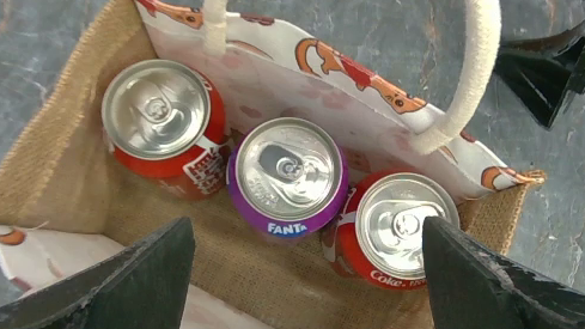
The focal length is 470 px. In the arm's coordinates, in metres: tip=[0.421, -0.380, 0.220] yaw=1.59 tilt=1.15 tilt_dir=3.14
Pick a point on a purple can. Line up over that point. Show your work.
Purple can: at (287, 170)
Where the gripper would land: (295, 261)
Gap right in the picture ≈ -0.006 m
Gap up in the picture ≈ 0.038 m
Picture right, in the arm's axes = (cos(yaw), sin(yaw)) = (cos(1.59), sin(1.59)) = (-0.019, 1.000)
Picture up, in the arm's axes = (-sin(yaw), cos(yaw)) = (-1.000, -0.019)
Move = gap right * picture right + gap up * picture up = -0.006 * (-0.019, 1.000) + 0.038 * (-1.000, -0.019) = (-0.038, -0.007) m
Goal = tip + move = (0.421, -0.380) + (-0.038, -0.007) = (0.383, -0.387) m
Distance to move = sqrt((-0.038)^2 + (-0.007)^2) = 0.039 m
Lined up before moving (within 0.02 m)? 0.039 >= 0.02, so no
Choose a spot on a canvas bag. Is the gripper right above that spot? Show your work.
Canvas bag: at (59, 182)
Where the gripper would land: (295, 261)
Gap right in the picture ≈ -0.112 m
Gap up in the picture ≈ 0.029 m
Picture right, in the arm's axes = (cos(yaw), sin(yaw)) = (cos(1.59), sin(1.59)) = (-0.019, 1.000)
Picture up, in the arm's axes = (-sin(yaw), cos(yaw)) = (-1.000, -0.019)
Move = gap right * picture right + gap up * picture up = -0.112 * (-0.019, 1.000) + 0.029 * (-1.000, -0.019) = (-0.027, -0.113) m
Goal = tip + move = (0.421, -0.380) + (-0.027, -0.113) = (0.394, -0.493) m
Distance to move = sqrt((-0.027)^2 + (-0.113)^2) = 0.116 m
Lined up (within 0.02 m)? 0.116 >= 0.02, so no
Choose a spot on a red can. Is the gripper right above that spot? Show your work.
Red can: at (163, 110)
Where the gripper would land: (295, 261)
Gap right in the picture ≈ -0.069 m
Gap up in the picture ≈ 0.068 m
Picture right, in the arm's axes = (cos(yaw), sin(yaw)) = (cos(1.59), sin(1.59)) = (-0.019, 1.000)
Picture up, in the arm's axes = (-sin(yaw), cos(yaw)) = (-1.000, -0.019)
Move = gap right * picture right + gap up * picture up = -0.069 * (-0.019, 1.000) + 0.068 * (-1.000, -0.019) = (-0.067, -0.070) m
Goal = tip + move = (0.421, -0.380) + (-0.067, -0.070) = (0.354, -0.450) m
Distance to move = sqrt((-0.067)^2 + (-0.070)^2) = 0.097 m
Lined up (within 0.02 m)? 0.097 >= 0.02, so no
